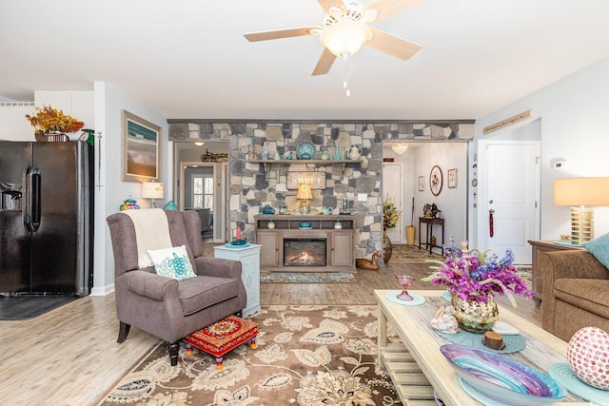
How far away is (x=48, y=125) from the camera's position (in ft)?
11.1

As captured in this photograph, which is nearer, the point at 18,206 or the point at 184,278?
the point at 184,278

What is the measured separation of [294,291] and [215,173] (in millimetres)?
5043

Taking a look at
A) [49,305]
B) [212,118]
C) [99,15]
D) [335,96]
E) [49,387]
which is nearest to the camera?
[49,387]

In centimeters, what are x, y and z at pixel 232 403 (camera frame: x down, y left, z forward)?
(108, 39, 160)

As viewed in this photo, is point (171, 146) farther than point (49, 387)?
Yes

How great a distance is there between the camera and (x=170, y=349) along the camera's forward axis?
76.6 inches

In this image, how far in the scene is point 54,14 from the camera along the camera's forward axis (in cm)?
221

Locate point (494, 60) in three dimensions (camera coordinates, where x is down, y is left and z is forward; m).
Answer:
(-1.40, -1.86, 2.91)

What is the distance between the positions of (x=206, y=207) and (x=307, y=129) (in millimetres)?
5145

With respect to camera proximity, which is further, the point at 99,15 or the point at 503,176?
the point at 503,176

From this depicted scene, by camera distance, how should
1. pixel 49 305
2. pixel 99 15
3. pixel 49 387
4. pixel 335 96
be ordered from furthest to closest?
pixel 335 96, pixel 49 305, pixel 99 15, pixel 49 387

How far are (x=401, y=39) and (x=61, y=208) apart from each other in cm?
381

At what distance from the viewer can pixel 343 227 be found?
16.2ft

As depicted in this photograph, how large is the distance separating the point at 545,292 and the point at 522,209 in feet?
8.94

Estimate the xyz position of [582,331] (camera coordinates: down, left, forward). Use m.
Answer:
(0.45, -0.97, 1.03)

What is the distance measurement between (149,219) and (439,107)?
13.5ft

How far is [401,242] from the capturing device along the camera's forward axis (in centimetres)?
739

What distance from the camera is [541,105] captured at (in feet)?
11.9

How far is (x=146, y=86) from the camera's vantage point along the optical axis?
3.59 metres

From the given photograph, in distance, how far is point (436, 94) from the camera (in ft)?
12.7

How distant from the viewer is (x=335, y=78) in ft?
11.0

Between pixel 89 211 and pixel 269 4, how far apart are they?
2996 millimetres
